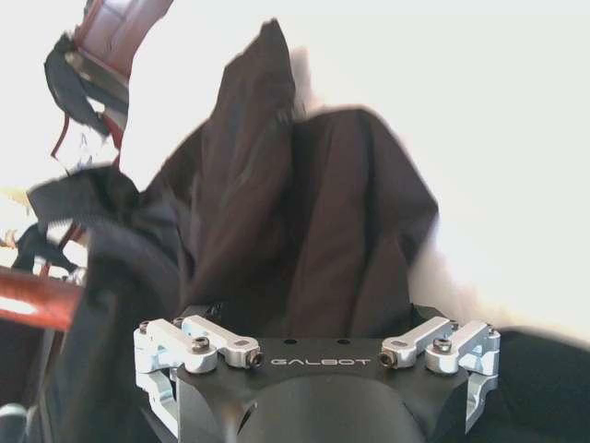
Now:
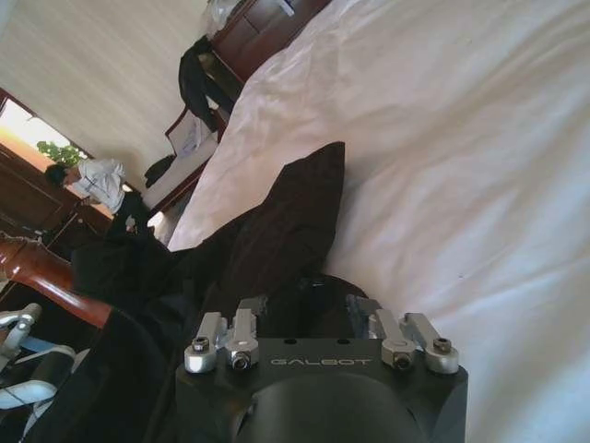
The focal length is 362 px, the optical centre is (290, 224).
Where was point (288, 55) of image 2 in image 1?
[172, 21]
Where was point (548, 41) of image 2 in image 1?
out of view
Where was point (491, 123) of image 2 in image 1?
out of view
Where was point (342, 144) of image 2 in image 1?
[276, 24]
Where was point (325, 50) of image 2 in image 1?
out of view
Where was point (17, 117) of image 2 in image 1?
out of view
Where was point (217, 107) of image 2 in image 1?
[103, 110]
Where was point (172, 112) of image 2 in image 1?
[52, 130]
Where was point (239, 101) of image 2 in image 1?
[134, 79]
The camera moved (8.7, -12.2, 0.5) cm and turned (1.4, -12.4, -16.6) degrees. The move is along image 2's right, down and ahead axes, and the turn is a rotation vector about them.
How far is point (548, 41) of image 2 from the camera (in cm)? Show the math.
In image 1: out of view, so can't triangulate
Depth ≈ 32.0 cm
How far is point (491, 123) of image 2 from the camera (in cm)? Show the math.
In image 1: out of view, so can't triangulate
Depth ≈ 31.2 cm
